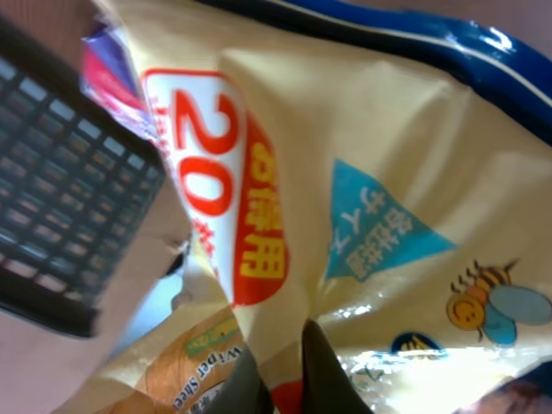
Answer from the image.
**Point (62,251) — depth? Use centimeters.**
46.6

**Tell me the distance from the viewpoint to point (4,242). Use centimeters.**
42.7

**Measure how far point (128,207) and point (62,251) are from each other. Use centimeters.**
9.6

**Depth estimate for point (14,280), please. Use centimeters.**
43.3

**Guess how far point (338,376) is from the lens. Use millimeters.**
65

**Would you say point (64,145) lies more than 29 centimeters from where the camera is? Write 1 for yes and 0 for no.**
1

